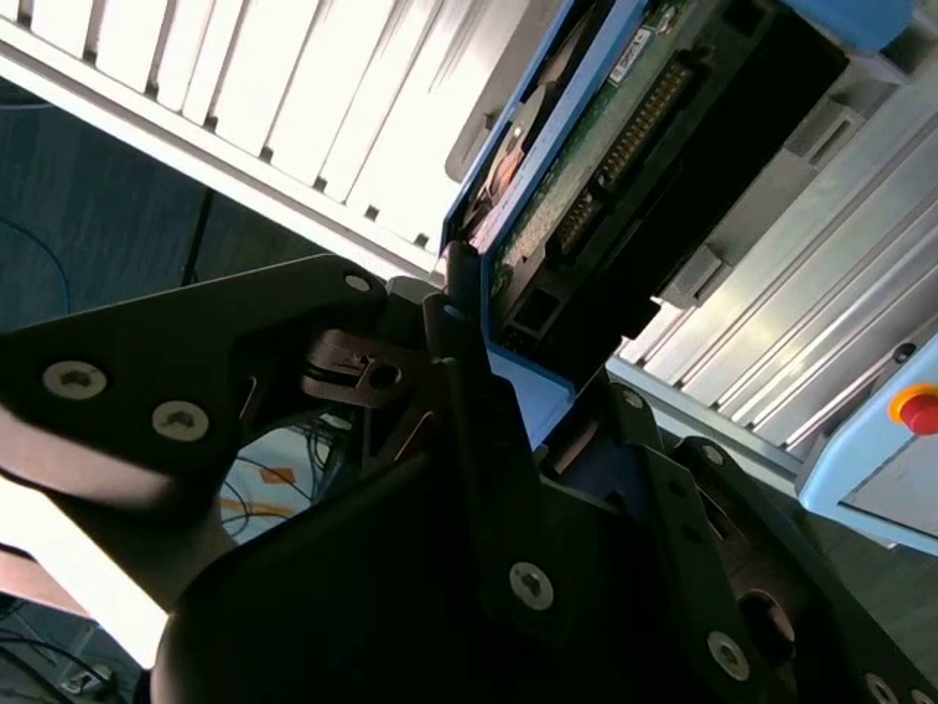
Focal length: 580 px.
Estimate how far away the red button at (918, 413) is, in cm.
41.6
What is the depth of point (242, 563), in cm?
6.0
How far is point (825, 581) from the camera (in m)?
0.10
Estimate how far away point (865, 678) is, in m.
0.08
